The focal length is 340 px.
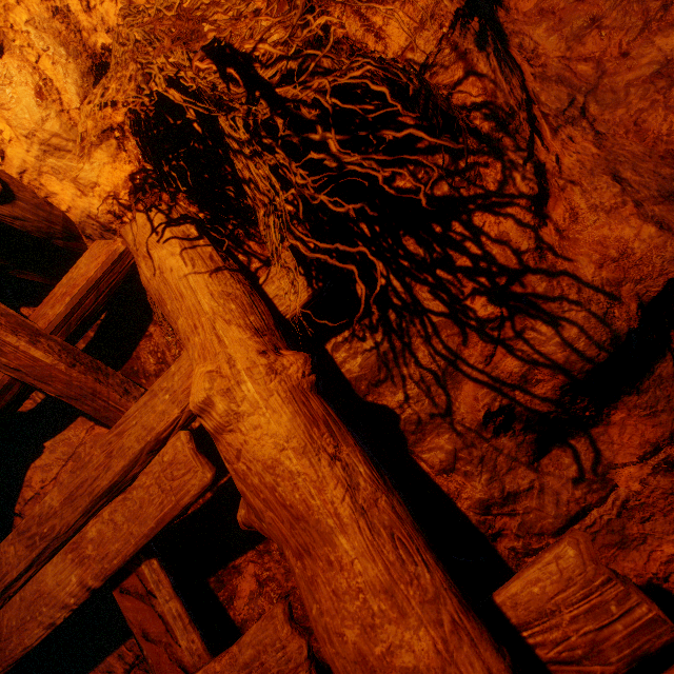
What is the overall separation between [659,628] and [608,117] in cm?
168

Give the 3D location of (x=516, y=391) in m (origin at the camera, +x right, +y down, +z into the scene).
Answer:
(0.70, 0.21, 1.32)

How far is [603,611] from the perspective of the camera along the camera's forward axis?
2.59ft

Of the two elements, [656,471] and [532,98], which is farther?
[532,98]

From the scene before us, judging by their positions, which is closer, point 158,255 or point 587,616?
point 587,616

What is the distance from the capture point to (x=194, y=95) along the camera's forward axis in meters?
1.46

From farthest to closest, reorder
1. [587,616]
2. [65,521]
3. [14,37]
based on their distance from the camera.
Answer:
1. [65,521]
2. [14,37]
3. [587,616]

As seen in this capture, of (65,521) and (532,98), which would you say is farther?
(65,521)

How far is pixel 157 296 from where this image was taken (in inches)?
49.3

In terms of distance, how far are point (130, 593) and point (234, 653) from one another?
1.98 feet

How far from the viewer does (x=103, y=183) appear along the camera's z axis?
1348 mm

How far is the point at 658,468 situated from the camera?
1.14 metres

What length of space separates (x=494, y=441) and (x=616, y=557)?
0.53 m

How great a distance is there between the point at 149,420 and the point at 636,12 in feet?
8.30

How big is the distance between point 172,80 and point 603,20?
1795 mm

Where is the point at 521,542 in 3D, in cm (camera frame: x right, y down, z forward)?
(67, 75, 122)

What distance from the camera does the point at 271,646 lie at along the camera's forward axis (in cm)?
104

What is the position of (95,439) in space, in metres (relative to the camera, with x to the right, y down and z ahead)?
(-1.46, 0.62, 2.03)

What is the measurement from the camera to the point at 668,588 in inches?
44.6

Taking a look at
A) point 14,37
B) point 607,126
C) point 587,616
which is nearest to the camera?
point 587,616

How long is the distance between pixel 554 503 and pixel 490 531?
0.82 feet

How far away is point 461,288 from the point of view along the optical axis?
1.37 m

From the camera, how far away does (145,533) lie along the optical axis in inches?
52.1
